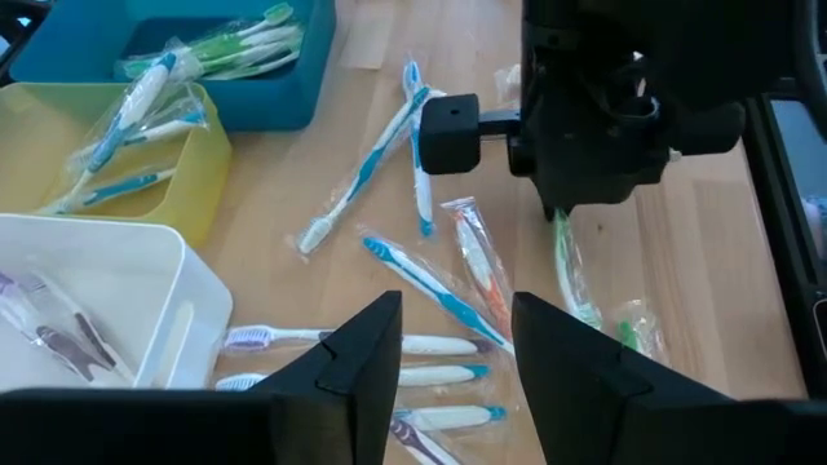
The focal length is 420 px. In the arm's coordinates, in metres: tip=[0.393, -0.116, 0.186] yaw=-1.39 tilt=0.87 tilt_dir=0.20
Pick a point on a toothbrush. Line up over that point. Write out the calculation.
Toothbrush: at (317, 231)
Where the gripper would land: (443, 407)
Gap right in the image ≈ -0.095 m
Gap up in the image ≈ 0.131 m
Image right, in the arm's axes = (cos(yaw), sin(yaw)) = (cos(-1.39), sin(-1.39)) = (0.180, -0.984)
Image up, in the arm's axes = (-sin(yaw), cos(yaw)) = (0.984, 0.180)
Move = gap right × image right + gap up × image up = -0.095 × (0.180, -0.984) + 0.131 × (0.984, 0.180) = (0.112, 0.117) m
Goal = tip + move = (0.393, -0.116) + (0.112, 0.117) = (0.505, 0.001) m
Length of the move = √(0.112² + 0.117²) = 0.162 m
Already lined up (within 0.02 m)? 0.162 ≥ 0.02, so no
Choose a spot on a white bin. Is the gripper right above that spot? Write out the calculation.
White bin: at (124, 265)
Where the gripper would land: (443, 407)
Gap right in the image ≈ -0.233 m
Gap up in the image ≈ 0.099 m
Image right, in the arm's axes = (cos(yaw), sin(yaw)) = (cos(-1.39), sin(-1.39)) = (0.180, -0.984)
Image up, in the arm's axes = (-sin(yaw), cos(yaw)) = (0.984, 0.180)
Move = gap right × image right + gap up × image up = -0.233 × (0.180, -0.984) + 0.099 × (0.984, 0.180) = (0.055, 0.247) m
Goal = tip + move = (0.393, -0.116) + (0.055, 0.247) = (0.448, 0.131) m
Length of the move = √(0.055² + 0.247²) = 0.253 m
Lined up (within 0.02 m)? 0.253 ≥ 0.02, so no
